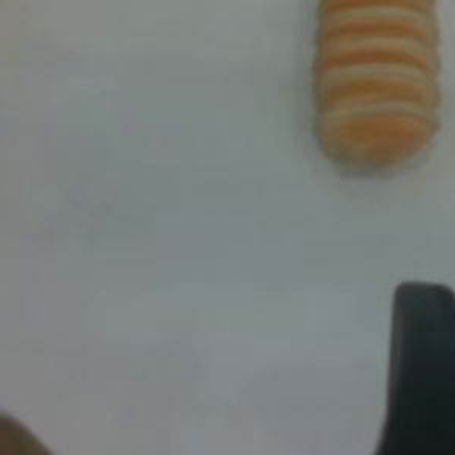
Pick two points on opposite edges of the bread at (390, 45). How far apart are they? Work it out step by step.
Physical size ≈ 6.0 cm
Edge pixels: (317, 45), (437, 45)
Apparent size = 437 − 317 = 120 px
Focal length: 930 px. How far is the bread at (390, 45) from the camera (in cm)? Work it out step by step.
Depth = focal length × physical size ÷ apparent size = 930 × 6.0 ÷ 120 = 46.5 cm
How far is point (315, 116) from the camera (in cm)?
49.1
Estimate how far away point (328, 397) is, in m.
0.417
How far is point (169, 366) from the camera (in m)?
0.426
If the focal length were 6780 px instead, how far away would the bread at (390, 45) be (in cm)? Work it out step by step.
Depth = focal length × physical size ÷ apparent size = 6780 × 6.0 ÷ 120 = 339.0 cm
